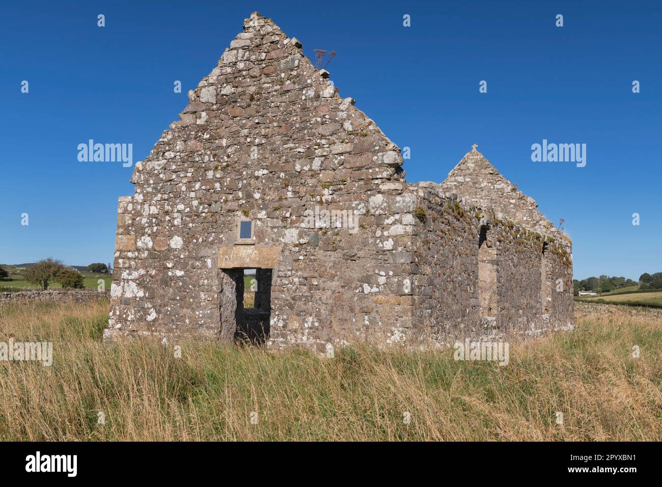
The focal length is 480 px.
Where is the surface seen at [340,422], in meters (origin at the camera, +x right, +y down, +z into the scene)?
(0.09, 1.69, 4.51)

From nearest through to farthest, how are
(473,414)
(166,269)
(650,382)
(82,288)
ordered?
1. (473,414)
2. (650,382)
3. (166,269)
4. (82,288)

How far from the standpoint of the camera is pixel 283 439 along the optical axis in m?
4.27

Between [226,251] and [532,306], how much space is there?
9.01 meters

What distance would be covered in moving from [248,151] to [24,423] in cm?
615

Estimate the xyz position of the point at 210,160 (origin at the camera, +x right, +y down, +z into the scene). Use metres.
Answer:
(-2.46, -1.69, 9.74)

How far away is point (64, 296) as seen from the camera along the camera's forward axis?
860 inches

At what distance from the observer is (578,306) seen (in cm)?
2402

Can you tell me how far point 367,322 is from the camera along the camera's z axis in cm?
798

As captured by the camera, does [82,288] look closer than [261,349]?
No

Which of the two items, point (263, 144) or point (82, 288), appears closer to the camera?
point (263, 144)

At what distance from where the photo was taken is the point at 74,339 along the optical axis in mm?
9344

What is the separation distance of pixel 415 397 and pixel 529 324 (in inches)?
382

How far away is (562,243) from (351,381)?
1302cm

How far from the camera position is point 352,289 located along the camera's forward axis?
816cm

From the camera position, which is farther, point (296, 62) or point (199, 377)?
point (296, 62)

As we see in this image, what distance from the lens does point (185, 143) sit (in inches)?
396

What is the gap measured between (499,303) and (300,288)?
5189 mm

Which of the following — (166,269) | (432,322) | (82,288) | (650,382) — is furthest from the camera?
(82,288)

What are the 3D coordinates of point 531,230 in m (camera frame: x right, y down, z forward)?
(5.85, -0.38, 13.91)

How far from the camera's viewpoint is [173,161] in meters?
10.1

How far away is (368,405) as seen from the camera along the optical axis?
4871 mm

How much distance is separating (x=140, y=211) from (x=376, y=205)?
5305mm
